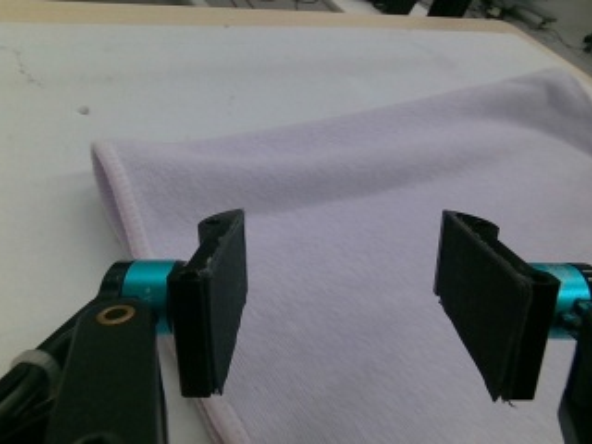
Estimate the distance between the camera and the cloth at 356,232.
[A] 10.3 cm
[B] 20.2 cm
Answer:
[B] 20.2 cm
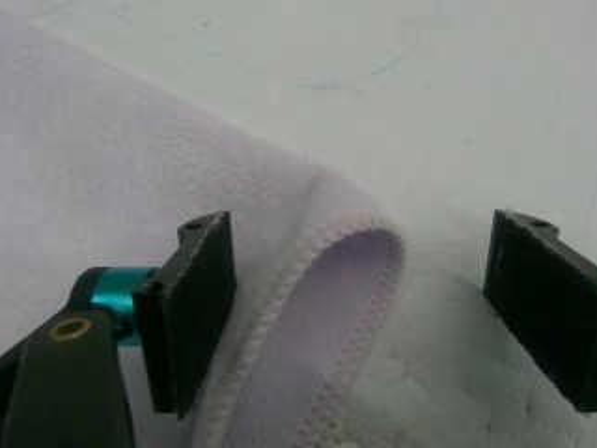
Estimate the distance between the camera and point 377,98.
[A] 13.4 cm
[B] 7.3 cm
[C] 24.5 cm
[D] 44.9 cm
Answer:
[A] 13.4 cm
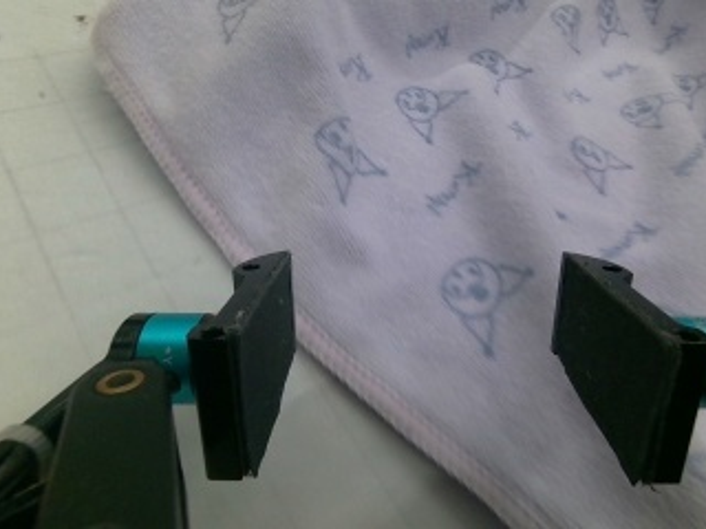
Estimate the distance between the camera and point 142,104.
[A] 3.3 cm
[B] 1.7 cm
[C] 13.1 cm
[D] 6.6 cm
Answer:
[C] 13.1 cm
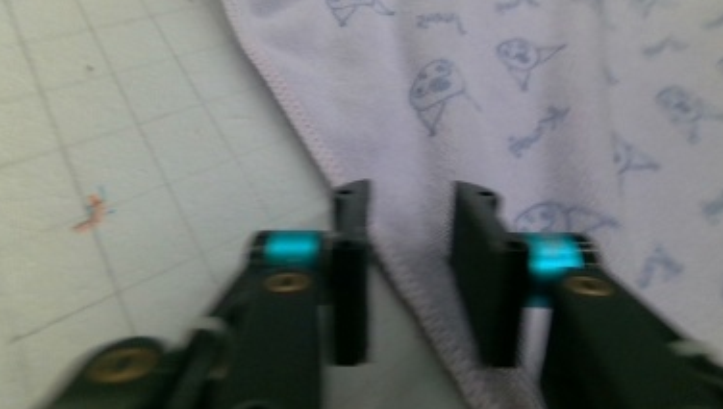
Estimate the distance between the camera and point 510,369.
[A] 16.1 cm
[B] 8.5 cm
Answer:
[B] 8.5 cm
